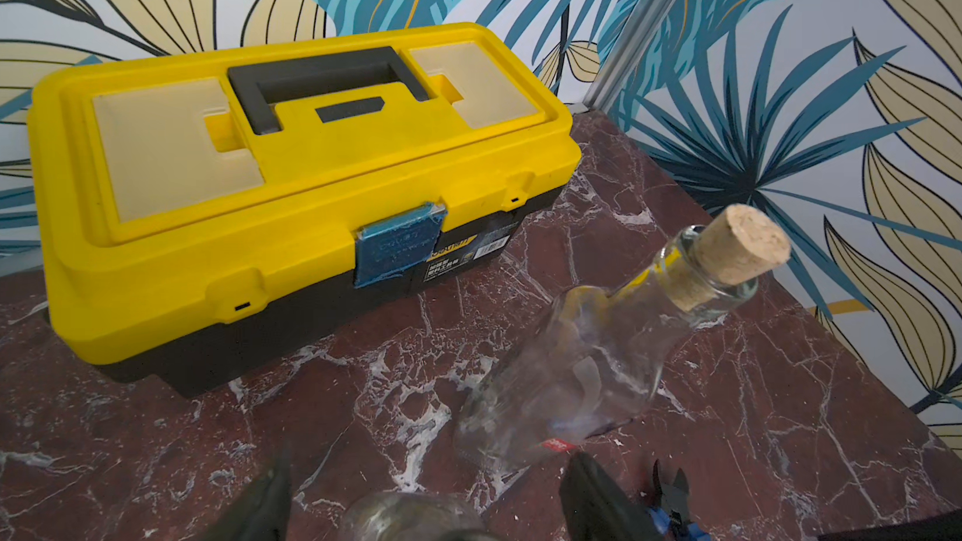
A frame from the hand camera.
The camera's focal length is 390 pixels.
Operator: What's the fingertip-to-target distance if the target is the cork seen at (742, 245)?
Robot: 11.5 cm
